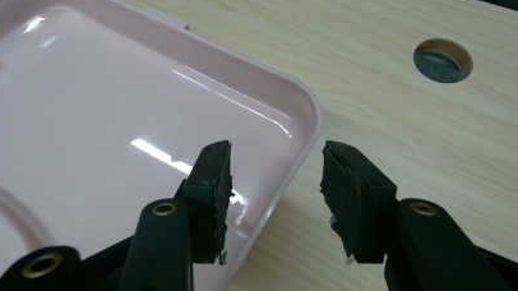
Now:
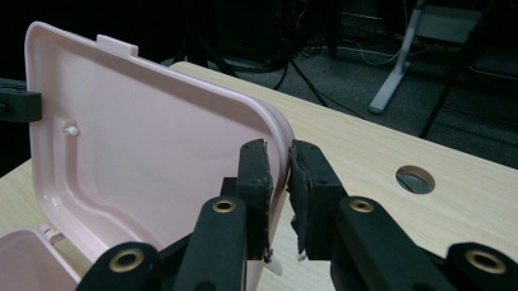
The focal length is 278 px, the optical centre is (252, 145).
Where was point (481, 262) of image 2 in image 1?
on the gripper
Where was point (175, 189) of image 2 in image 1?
out of view
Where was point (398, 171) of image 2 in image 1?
[417, 50]
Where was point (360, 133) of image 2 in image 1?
out of view
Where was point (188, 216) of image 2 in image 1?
out of view
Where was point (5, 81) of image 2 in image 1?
moved
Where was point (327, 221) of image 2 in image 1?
on the gripper
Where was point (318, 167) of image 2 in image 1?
on the gripper
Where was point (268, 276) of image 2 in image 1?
hidden
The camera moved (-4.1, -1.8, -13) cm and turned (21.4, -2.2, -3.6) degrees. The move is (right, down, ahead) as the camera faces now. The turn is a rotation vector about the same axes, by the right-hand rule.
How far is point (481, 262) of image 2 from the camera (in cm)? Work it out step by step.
Same point in image 1: it moves with the camera, so can't triangulate
Depth by eye ≈ 5.5 cm
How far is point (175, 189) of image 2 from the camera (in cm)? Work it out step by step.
Same point in image 1: out of view, so can't triangulate
Depth by eye ≈ 19.1 cm
